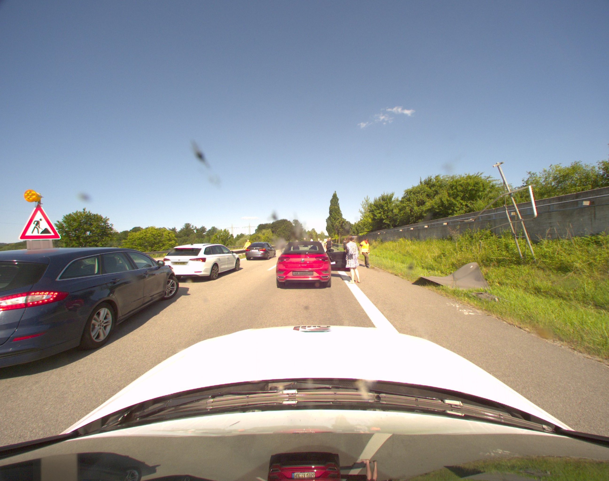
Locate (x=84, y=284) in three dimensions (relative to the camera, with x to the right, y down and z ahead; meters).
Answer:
(-3.13, 0.62, 3.17)

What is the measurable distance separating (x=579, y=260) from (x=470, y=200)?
33.4 feet

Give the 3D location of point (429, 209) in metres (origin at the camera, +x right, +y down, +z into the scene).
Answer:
(9.86, -2.40, 18.55)

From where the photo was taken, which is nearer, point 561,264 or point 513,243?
point 561,264

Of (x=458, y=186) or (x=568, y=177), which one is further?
(x=458, y=186)

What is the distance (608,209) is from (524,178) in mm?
6125

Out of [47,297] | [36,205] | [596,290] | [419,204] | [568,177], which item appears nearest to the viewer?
[47,297]

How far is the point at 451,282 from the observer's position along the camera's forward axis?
7.87 metres

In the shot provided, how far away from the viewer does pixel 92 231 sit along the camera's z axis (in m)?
30.4

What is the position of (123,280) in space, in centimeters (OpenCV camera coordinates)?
(-325, 72, 399)

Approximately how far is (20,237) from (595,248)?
16.4m

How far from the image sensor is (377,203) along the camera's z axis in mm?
29100

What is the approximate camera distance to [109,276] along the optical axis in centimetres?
370

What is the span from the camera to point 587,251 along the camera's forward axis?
6.37 meters

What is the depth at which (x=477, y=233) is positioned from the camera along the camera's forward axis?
1124cm

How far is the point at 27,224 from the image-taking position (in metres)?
6.61

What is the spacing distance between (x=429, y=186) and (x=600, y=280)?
1854 centimetres

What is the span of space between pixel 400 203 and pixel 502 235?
41.3 ft

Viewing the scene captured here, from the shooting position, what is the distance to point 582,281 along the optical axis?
223 inches

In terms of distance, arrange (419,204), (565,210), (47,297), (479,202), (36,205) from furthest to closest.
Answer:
(419,204) > (479,202) > (565,210) > (36,205) > (47,297)

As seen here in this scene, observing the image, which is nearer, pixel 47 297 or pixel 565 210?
pixel 47 297

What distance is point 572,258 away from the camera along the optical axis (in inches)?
252

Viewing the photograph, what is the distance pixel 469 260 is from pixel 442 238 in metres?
5.18
